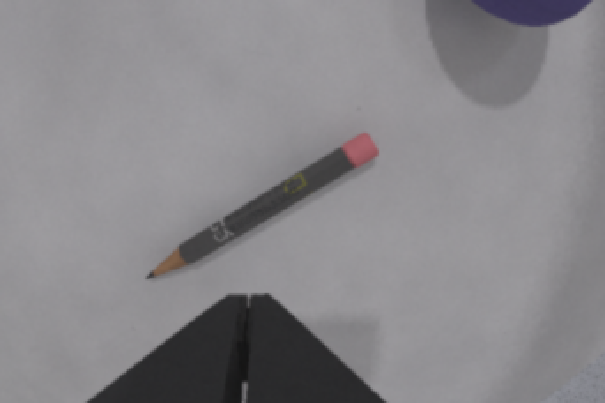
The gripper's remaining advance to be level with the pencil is 47 mm.
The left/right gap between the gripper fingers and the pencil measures 6 mm to the right.
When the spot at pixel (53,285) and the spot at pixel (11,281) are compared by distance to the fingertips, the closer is the spot at pixel (53,285).
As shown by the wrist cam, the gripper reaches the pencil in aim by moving up.
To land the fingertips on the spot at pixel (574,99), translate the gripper 153 mm to the right, 63 mm up and 61 mm forward.
